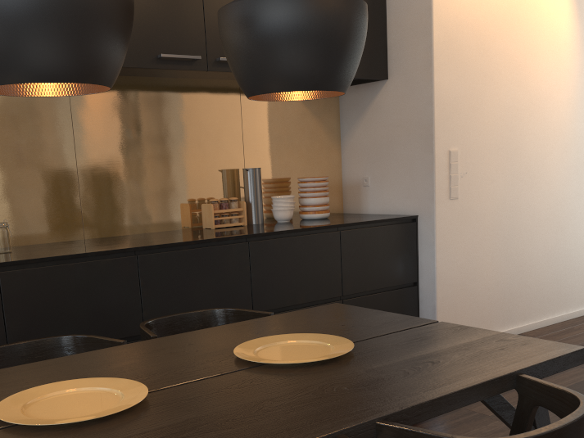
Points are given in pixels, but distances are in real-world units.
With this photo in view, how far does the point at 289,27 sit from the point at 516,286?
3569mm

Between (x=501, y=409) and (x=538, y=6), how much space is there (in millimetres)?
3756

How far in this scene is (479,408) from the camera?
3.50 meters

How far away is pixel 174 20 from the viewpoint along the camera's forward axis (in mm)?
3767

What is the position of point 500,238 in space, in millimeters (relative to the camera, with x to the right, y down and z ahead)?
(1383, 132, 4820)

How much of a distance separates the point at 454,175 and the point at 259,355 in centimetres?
274

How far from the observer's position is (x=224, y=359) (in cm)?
207

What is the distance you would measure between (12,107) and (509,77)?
301 cm

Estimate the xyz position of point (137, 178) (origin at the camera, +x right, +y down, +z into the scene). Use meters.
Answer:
(-0.88, -0.22, 4.17)

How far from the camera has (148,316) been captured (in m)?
3.45

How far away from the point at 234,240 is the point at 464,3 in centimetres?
206

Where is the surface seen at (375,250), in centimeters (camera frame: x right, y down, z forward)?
(50, 19, 433)

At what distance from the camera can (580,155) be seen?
534cm

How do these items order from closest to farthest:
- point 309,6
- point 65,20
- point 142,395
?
point 65,20 → point 142,395 → point 309,6

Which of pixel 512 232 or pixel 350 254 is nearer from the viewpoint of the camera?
pixel 350 254

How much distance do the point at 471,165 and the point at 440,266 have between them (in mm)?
674

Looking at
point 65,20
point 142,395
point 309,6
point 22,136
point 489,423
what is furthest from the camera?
point 22,136

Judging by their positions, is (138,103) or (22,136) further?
(138,103)

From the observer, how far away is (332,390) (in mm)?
1720

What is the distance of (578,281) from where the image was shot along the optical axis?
5415 mm

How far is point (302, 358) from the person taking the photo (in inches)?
80.1

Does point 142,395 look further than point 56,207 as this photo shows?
No

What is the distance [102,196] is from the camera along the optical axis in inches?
159
